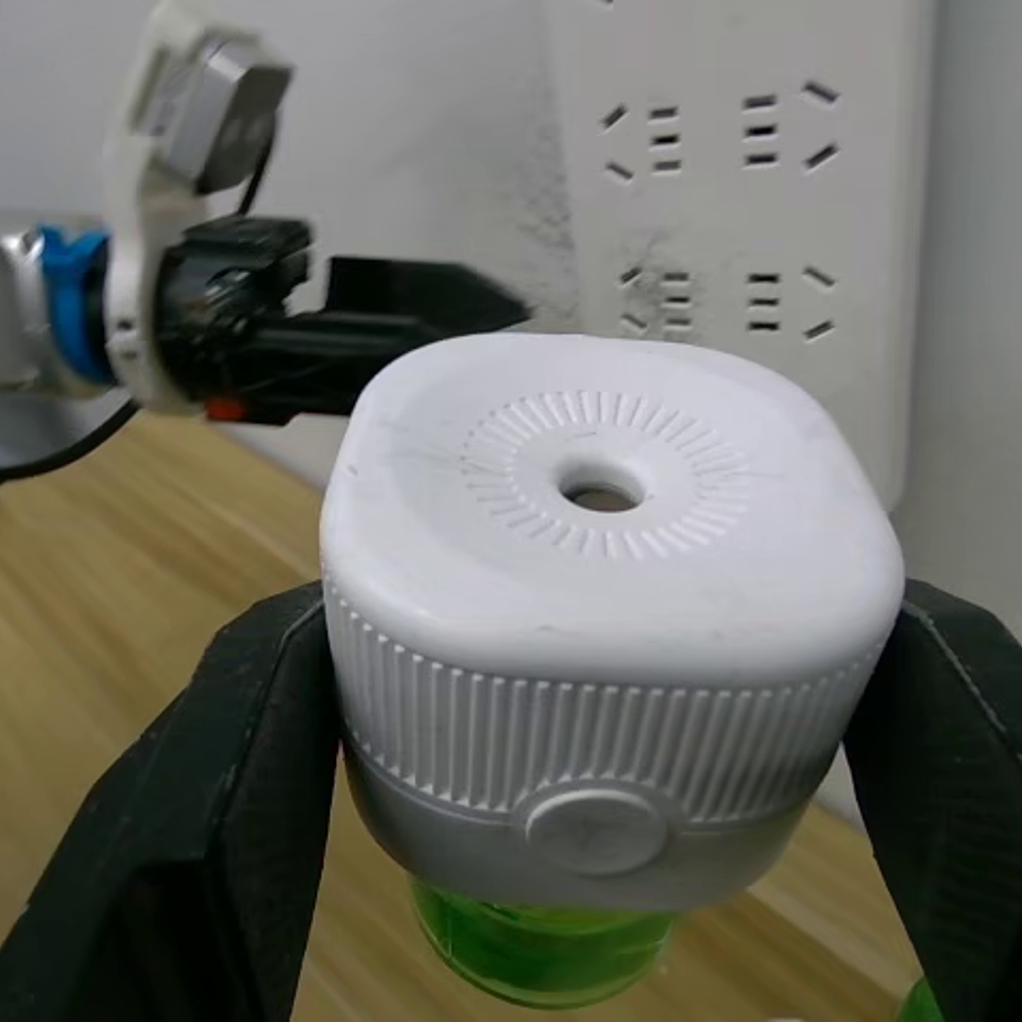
Q1. Taking depth into account, what's the distance between the heater and the green liquid bottle?
A1. 5.6 centimetres

Q2. Give me the range from the camera to the heater.
A2. 7.8 centimetres

Q3. What width must the gripper clear to close on the heater?
A3. 5.1 centimetres

Q4. Quick question, how long is the heater?
A4. 8.3 centimetres

